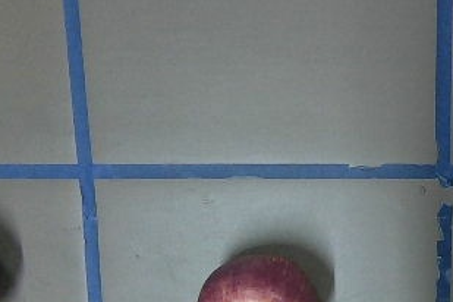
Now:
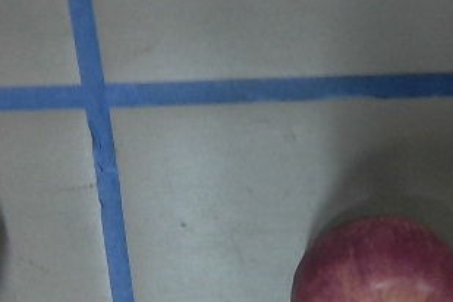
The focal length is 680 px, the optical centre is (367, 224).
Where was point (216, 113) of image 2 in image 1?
[161, 184]
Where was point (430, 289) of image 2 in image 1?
[275, 296]
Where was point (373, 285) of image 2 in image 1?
[239, 291]
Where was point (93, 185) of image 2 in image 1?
[80, 227]
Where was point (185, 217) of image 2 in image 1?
[139, 251]
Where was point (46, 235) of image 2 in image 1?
[48, 259]
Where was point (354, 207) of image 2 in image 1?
[249, 248]
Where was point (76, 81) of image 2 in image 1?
[74, 162]
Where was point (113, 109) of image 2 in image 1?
[96, 180]
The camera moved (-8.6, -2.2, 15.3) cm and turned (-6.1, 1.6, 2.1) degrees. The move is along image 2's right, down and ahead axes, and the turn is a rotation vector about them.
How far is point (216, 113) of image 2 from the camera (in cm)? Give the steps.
In image 1: (161, 184)
Lens distortion: small
With the camera's turn undone = (161, 184) rotated by (6.1, -1.6, -2.1) degrees = (135, 118)
Disparity in x = 135 − 216 = -81 px
Pixels from centre = 135 − 367 = -232 px
Depth = (focal length × move right − pixels from centre × move ahead) / disparity = (680 × (-8.6) − (-232) × 15.3) / (-81) = (-5848 − (-3549.6)) / (-81) = -2298.4 / (-81) = 28.4 cm
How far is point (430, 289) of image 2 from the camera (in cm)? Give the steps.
In image 1: (275, 296)
Lens distortion: small
With the camera's turn undone = (275, 296) rotated by (6.1, -1.6, -2.1) degrees = (258, 227)
Disparity in x = 258 − 430 = -172 px
Pixels from centre = 258 − 367 = -109 px
Depth = (focal length × move right − pixels from centre × move ahead) / disparity = (680 × (-8.6) − (-109) × 15.3) / (-172) = (-5848 − (-1667.7)) / (-172) = -4180.3 / (-172) = 24.3 cm
